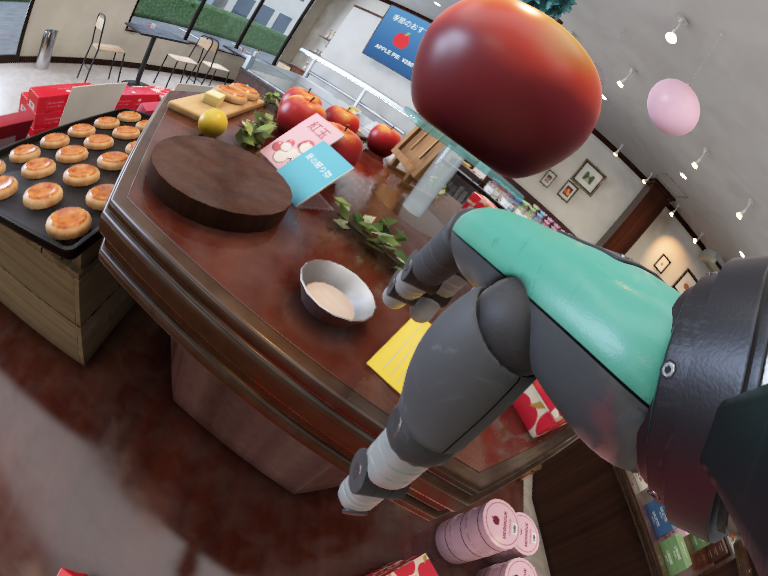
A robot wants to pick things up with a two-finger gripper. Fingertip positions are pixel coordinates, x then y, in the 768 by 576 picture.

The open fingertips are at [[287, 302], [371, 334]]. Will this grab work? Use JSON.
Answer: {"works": true}

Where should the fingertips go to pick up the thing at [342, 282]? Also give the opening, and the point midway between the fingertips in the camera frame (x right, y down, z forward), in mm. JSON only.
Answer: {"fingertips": [[289, 272], [371, 328]], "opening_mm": 90, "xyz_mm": [-48, 11, 310]}

